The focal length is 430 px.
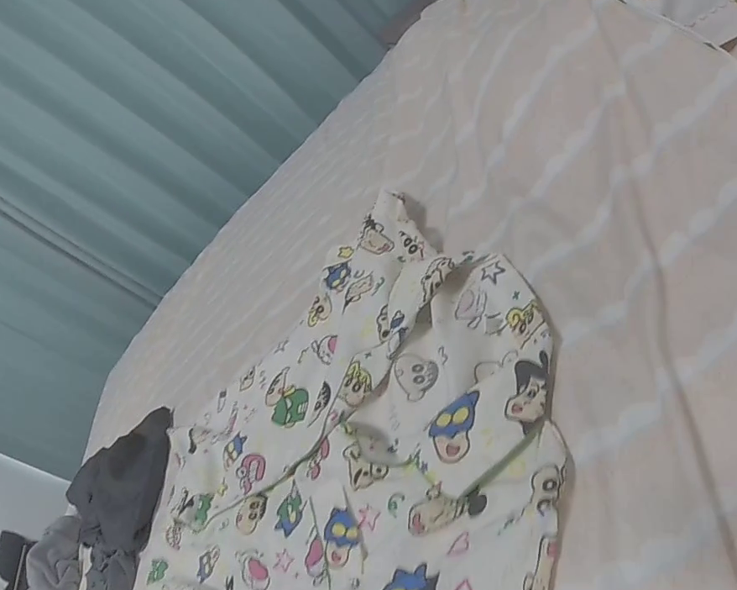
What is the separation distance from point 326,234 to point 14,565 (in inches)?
100.40

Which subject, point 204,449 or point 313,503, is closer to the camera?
point 313,503

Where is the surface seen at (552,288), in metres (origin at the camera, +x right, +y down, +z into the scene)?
(0.142, -0.009, 0.323)

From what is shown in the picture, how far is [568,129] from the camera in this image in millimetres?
381

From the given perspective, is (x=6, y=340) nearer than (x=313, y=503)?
No

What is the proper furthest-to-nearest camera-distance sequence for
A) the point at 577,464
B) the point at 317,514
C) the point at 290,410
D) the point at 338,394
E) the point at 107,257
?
the point at 107,257, the point at 290,410, the point at 338,394, the point at 317,514, the point at 577,464

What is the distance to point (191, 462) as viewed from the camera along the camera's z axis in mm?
603

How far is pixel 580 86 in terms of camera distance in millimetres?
377

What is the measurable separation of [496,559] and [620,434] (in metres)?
0.108

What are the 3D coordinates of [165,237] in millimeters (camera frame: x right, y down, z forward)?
(-837, -261, 1764)

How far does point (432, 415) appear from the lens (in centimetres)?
34.4

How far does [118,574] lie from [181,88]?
1513mm

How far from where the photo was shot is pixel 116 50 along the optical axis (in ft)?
4.425

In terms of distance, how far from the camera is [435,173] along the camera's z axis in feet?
1.831

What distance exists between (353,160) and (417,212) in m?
0.370

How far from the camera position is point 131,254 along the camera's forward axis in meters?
1.764

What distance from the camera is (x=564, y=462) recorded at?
236mm

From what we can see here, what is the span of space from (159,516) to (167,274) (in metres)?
1.417

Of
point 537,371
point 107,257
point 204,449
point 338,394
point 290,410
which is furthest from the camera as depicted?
point 107,257

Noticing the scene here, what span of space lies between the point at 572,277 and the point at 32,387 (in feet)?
8.534

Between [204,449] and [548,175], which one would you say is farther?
[204,449]

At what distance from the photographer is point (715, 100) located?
0.279m

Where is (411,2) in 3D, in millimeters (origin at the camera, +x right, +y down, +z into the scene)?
(138, -1074, 1491)
